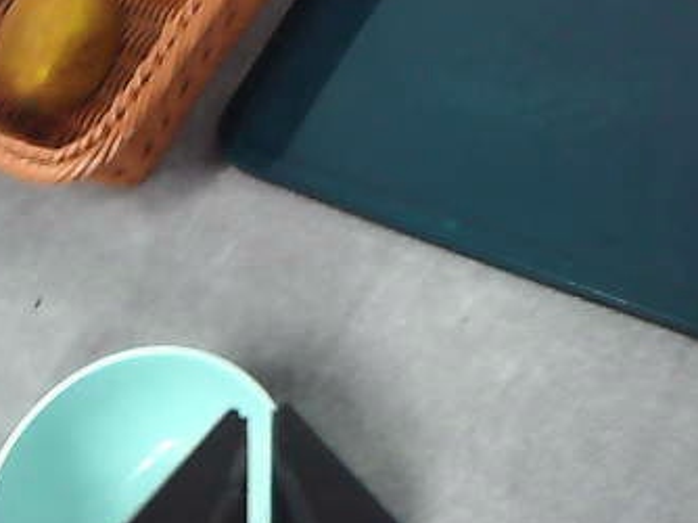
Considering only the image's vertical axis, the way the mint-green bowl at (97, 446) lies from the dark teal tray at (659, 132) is down.
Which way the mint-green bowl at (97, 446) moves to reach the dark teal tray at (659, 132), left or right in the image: right.
